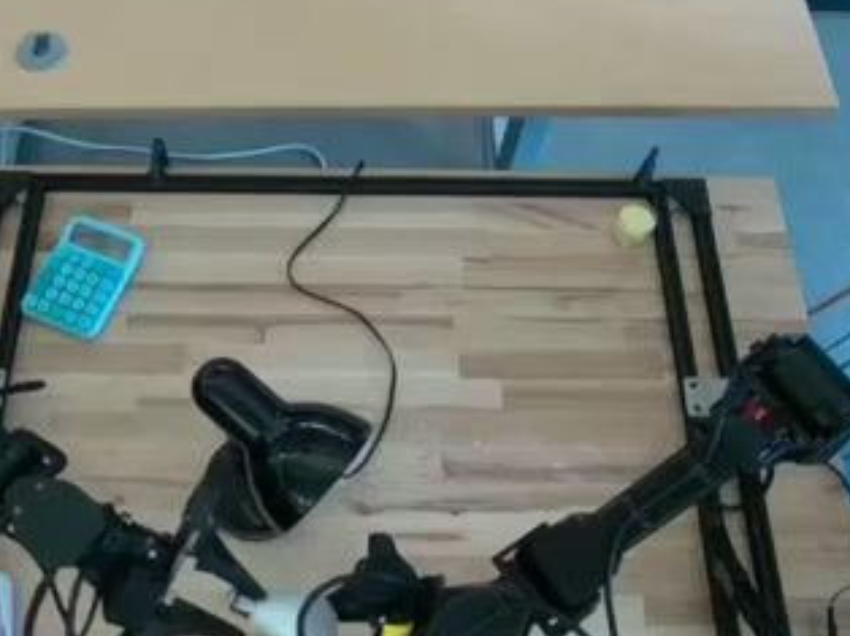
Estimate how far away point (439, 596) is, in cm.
73.9
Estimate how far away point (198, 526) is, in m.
0.715
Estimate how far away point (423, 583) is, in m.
0.751
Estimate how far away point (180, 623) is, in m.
0.736
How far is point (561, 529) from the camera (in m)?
0.716
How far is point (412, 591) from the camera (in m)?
0.728
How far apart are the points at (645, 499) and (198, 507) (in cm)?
36.1
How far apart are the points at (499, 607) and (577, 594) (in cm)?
9.4
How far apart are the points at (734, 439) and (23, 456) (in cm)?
57.0
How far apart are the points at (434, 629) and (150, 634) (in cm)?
24.1
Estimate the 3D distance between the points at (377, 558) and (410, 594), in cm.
4.0
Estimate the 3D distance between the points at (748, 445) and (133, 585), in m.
0.479
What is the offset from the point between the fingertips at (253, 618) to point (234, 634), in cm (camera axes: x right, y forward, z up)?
-1.6, -0.4, -1.3
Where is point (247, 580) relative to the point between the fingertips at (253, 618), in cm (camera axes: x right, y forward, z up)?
-0.4, -0.5, 3.5
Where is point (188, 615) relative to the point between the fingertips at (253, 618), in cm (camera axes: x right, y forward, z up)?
-5.7, -0.2, 0.3
